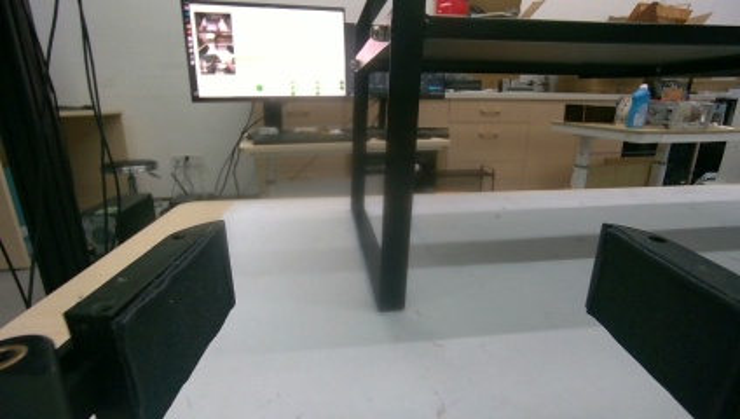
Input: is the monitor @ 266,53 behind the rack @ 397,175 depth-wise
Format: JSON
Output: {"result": true}
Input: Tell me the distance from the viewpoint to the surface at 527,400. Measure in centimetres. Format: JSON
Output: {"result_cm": 27.4}
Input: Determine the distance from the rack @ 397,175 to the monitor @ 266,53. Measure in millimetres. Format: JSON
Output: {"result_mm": 1371}
